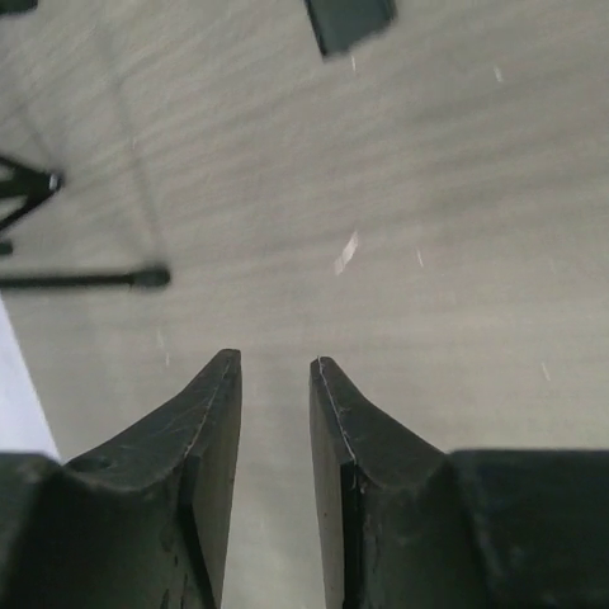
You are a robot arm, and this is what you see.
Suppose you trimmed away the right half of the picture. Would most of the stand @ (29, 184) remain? Yes.
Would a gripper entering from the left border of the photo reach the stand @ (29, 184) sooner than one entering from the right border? Yes.
